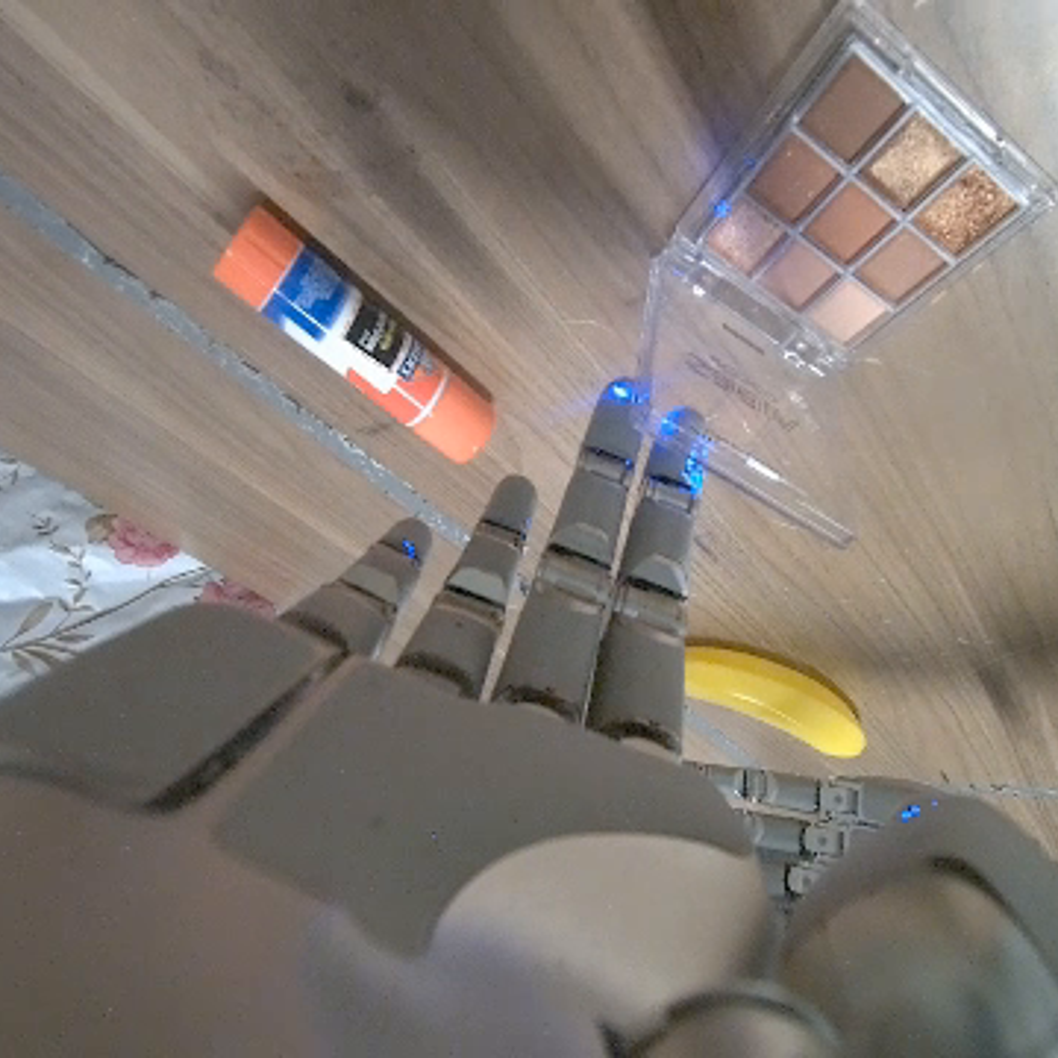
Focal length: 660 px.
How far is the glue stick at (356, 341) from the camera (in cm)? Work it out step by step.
Real size ≈ 2.6 cm
Edge pixels: (336, 369), (383, 308)
Size in the image = √((383 - 336)² + (369 - 308)²) = 77 px
Depth = focal length × real size / size in the image = 660 × 2.6 / 77 = 22.3 cm
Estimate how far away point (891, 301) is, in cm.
19.5
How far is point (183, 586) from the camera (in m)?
0.512
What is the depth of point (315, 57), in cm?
17.7
